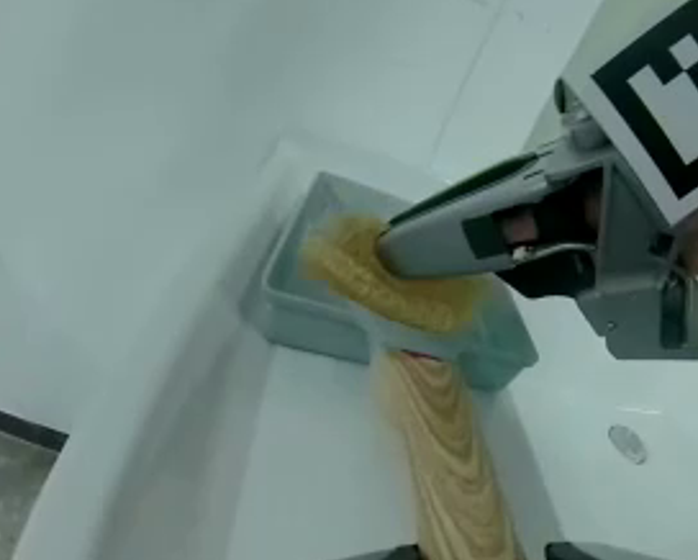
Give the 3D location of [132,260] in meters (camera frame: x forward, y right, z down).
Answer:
(0.480, -0.263, -0.029)

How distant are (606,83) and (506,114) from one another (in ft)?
1.21

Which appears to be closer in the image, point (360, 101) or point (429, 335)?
point (429, 335)

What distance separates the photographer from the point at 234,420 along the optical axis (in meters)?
0.17

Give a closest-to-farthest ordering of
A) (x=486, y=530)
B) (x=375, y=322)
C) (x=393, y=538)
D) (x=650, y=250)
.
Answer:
(x=486, y=530), (x=650, y=250), (x=393, y=538), (x=375, y=322)

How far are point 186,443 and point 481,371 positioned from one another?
0.16 meters

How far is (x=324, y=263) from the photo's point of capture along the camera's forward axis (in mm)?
200

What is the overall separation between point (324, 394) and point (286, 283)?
71mm

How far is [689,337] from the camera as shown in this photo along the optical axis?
0.14 metres

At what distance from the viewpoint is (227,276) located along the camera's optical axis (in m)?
0.24

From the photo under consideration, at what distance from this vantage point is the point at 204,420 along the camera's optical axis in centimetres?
16.7

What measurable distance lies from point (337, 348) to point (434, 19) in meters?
0.38

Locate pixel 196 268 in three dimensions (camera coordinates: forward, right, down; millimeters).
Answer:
(228, -86, -8)

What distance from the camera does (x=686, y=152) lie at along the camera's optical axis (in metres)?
0.10

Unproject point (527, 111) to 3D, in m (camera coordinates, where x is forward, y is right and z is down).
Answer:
(0.425, 0.199, -0.210)

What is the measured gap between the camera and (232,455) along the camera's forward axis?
0.523ft

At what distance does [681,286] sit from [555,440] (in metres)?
0.32

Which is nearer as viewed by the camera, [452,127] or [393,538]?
[393,538]

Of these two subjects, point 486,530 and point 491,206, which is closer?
point 486,530

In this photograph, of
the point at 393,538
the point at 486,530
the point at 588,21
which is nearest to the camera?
the point at 486,530

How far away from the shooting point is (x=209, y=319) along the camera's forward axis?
210 millimetres

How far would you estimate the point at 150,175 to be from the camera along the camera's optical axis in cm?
50.9

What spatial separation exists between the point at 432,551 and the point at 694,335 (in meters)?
0.17
